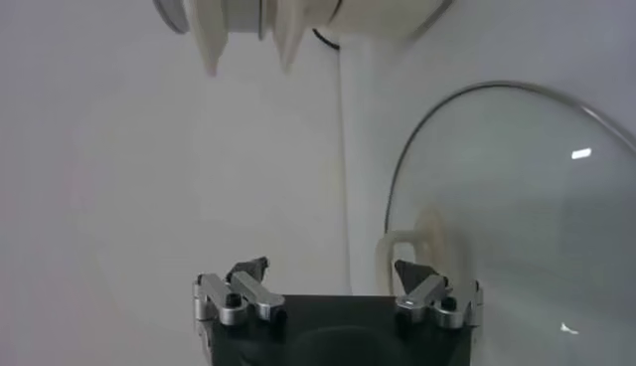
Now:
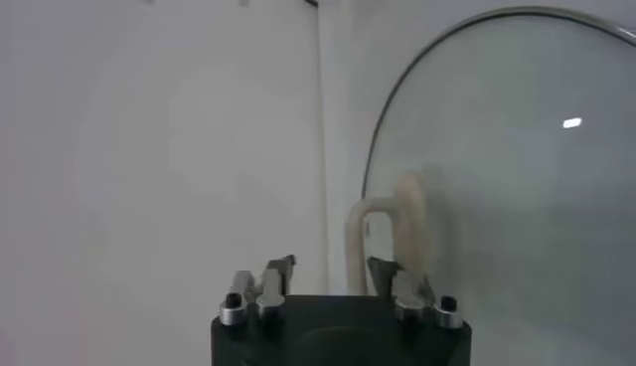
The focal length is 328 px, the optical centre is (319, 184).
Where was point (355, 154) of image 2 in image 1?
[376, 193]
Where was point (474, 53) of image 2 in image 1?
[477, 114]
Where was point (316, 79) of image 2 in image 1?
[337, 122]
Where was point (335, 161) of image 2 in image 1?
[357, 198]
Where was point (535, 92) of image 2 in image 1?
[528, 151]
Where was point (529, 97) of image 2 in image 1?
[524, 154]
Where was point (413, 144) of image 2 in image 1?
[430, 187]
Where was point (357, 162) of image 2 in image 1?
[378, 200]
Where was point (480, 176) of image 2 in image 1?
[489, 217]
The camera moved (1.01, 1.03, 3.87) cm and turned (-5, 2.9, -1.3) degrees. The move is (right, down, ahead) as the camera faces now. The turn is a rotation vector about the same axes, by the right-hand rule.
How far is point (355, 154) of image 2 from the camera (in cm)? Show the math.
In image 1: (376, 193)
Lens distortion: small
With the camera's turn undone = (376, 193) rotated by (5, -2.9, 1.3) degrees = (359, 165)
Parallax in y = 165 − 154 = 11 px
Pixels from centre = 165 − 184 = -19 px
Depth = (focal length × move down − pixels from centre × move ahead) / parallax = (328 × 1.03 − (-19) × 3.87) / 11 = (337.84 − (-73.53)) / 11 = 411.37 / 11 = 37.4 cm
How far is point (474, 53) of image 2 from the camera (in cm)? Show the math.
In image 1: (477, 114)
Lens distortion: small
With the camera's turn undone = (477, 114) rotated by (5, -2.9, 1.3) degrees = (462, 89)
Parallax in y = 89 − 53 = 36 px
Pixels from centre = 89 − 184 = -95 px
Depth = (focal length × move down − pixels from centre × move ahead) / parallax = (328 × 1.03 − (-95) × 3.87) / 36 = (337.84 − (-367.65)) / 36 = 705.49 / 36 = 19.6 cm
